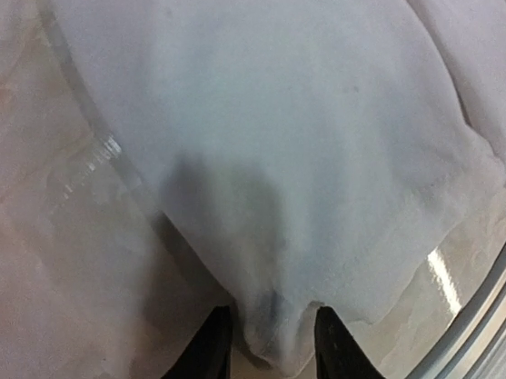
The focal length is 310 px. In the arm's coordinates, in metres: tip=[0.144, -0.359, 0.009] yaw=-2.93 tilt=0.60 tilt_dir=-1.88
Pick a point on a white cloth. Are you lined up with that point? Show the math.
White cloth: pixel (271, 84)
Where the gripper would land if lowered vertically: (266, 313)
Gap right in the picture ≈ 0.001 m
Gap up in the picture ≈ 0.081 m
Picture right, in the arm's axes = (cos(yaw), sin(yaw)) = (cos(-2.93), sin(-2.93)) = (-0.978, -0.210)
Picture up, in the arm's axes = (-sin(yaw), cos(yaw)) = (0.210, -0.978)
Move = gap right × picture right + gap up × picture up = 0.001 × (-0.978, -0.210) + 0.081 × (0.210, -0.978) = (0.016, -0.079) m
Target = tip + move = (0.144, -0.359) + (0.016, -0.079) = (0.160, -0.438) m
Length of the move = √(0.016² + (-0.079)²) = 0.081 m
Lined up (within 0.02 m)? 0.081 ≥ 0.02, so no
